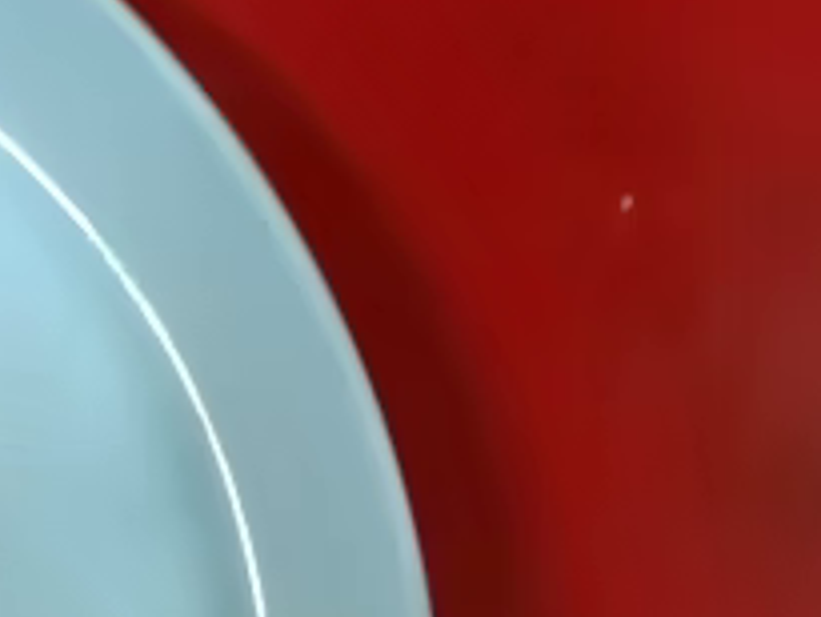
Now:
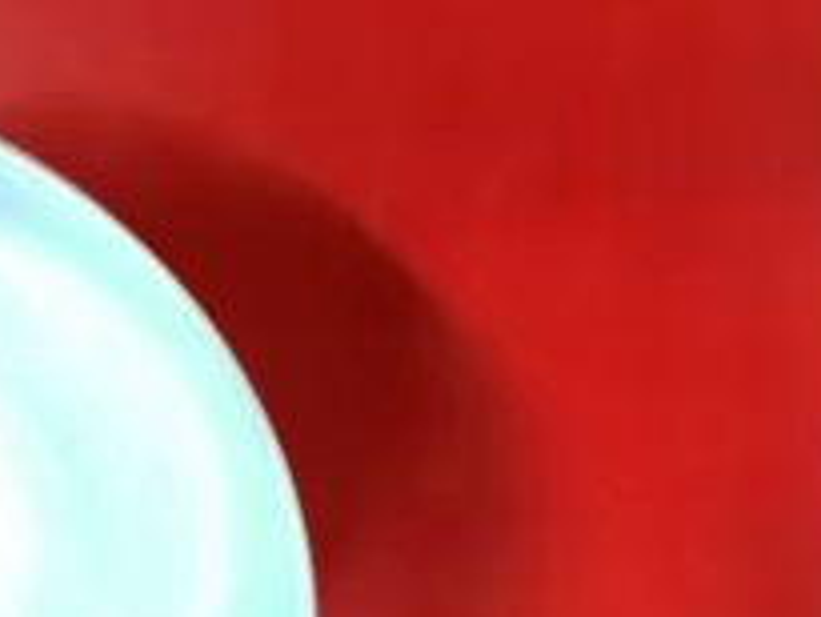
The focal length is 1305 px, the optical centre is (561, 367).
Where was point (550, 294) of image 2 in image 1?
out of view
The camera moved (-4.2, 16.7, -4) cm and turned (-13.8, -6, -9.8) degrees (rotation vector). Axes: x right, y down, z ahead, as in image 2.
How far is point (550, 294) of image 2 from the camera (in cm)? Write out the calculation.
Same point in image 1: out of view, so can't triangulate
Depth by eye: about 18.8 cm
